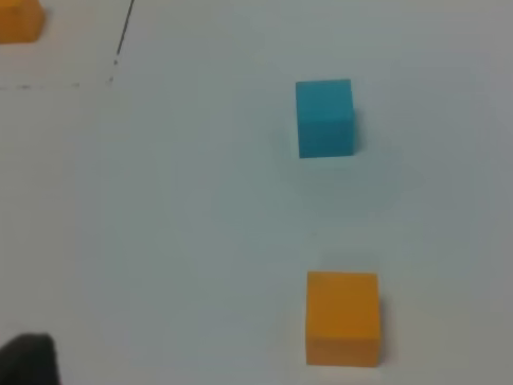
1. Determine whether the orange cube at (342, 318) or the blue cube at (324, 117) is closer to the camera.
orange cube
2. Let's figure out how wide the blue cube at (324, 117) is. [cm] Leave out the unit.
4.0
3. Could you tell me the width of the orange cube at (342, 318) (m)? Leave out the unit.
0.040
